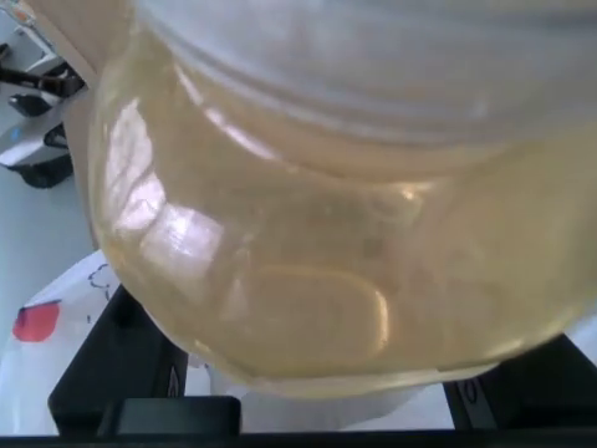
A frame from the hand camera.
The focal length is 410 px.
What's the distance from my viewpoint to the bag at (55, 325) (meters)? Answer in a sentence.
The bag at (55, 325) appears at a camera distance of 0.21 m.
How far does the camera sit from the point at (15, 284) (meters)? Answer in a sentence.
From where the picture was taken, the point at (15, 284) is about 1.20 m away.
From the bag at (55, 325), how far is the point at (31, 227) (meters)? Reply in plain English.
Straight-line distance, the bag at (55, 325) to the point at (31, 227): 1.35 m.
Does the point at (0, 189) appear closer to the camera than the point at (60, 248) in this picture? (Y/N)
N
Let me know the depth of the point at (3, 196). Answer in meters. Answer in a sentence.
Seen from the camera, the point at (3, 196) lies at a depth of 1.45 m.
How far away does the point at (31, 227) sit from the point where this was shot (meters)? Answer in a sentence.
The point at (31, 227) is at a depth of 1.32 m.
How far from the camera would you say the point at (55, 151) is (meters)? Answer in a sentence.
From where the picture was taken, the point at (55, 151) is about 1.34 m away.
